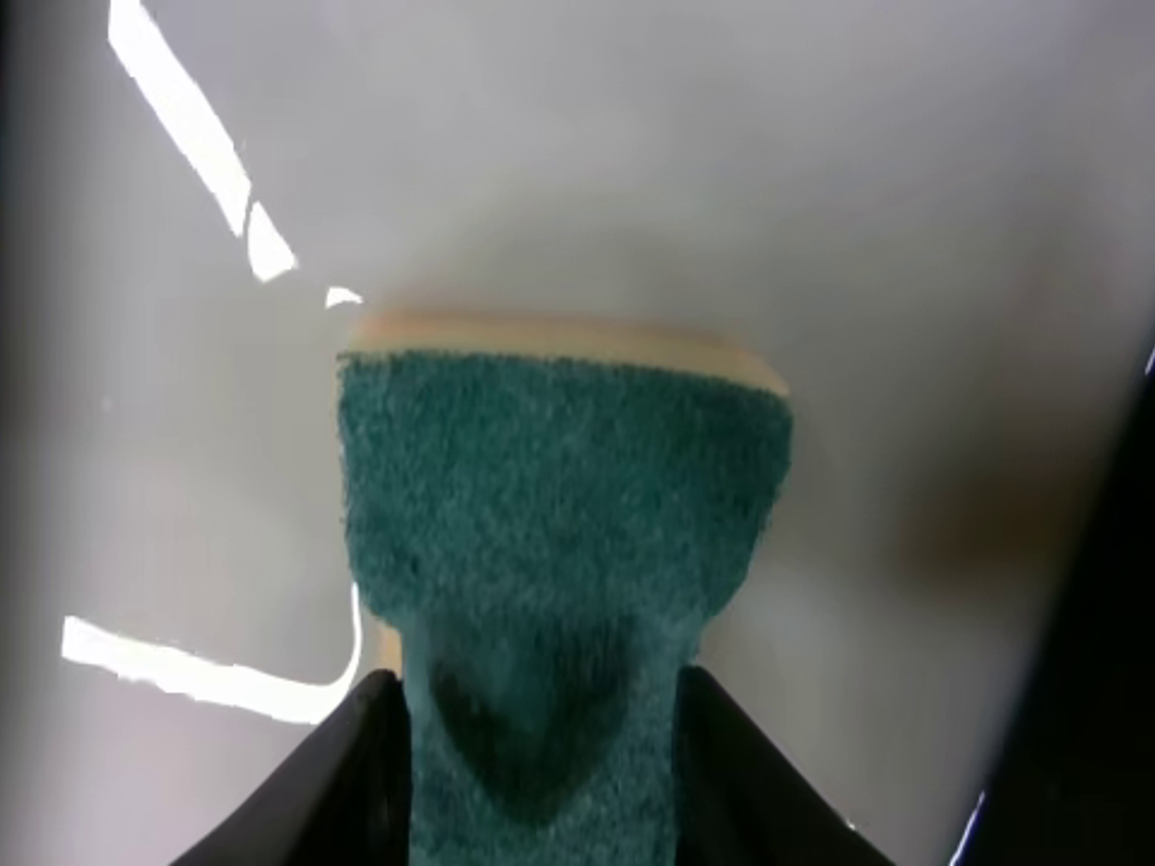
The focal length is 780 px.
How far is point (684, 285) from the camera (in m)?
0.12
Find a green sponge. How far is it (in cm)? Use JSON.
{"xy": [566, 530], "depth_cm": 9.3}
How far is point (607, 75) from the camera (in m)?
0.11
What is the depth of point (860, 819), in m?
0.14
